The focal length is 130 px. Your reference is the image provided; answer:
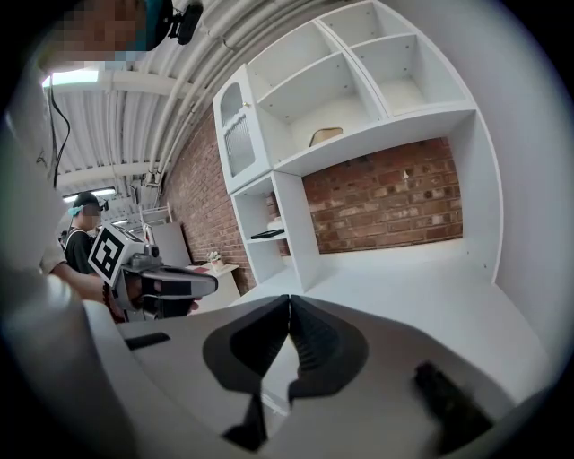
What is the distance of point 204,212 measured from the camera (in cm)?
149.3

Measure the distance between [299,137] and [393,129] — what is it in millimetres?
465

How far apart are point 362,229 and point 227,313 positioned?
71.0 centimetres

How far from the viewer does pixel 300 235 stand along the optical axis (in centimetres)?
56.7

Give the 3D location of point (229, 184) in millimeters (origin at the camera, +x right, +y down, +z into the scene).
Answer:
(-299, -221, 619)

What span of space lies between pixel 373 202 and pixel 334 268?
389 millimetres

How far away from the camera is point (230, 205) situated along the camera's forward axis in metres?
1.179

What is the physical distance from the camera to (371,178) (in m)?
0.569

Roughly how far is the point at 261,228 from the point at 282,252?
0.276 meters

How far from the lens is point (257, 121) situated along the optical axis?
445 mm

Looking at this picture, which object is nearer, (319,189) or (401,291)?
(401,291)

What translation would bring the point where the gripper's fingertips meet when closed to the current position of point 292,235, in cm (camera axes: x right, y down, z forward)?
(1.9, -2.8, 41.9)

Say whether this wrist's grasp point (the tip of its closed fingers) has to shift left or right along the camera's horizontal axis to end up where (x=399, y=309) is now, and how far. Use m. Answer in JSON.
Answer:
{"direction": "right", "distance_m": 0.325}

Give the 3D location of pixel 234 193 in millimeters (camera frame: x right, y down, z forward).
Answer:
(-272, -176, 627)

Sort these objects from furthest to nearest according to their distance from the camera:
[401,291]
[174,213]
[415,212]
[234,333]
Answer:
1. [174,213]
2. [415,212]
3. [401,291]
4. [234,333]

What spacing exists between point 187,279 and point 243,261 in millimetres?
1172

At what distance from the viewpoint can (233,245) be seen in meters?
1.285

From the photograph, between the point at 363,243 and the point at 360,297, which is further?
the point at 363,243

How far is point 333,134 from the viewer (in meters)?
0.390

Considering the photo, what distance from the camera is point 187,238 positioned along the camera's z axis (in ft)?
6.870

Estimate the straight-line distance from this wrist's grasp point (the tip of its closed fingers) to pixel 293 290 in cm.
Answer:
50.8

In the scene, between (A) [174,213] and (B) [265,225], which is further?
(A) [174,213]

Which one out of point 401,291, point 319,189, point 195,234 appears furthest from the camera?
point 195,234

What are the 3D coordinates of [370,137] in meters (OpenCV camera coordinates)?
(0.254, -0.286, 0.339)

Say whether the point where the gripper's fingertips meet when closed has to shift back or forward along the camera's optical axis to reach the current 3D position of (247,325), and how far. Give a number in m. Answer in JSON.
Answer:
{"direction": "back", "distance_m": 0.049}

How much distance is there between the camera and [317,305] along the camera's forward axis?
0.090m

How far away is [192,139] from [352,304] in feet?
7.756
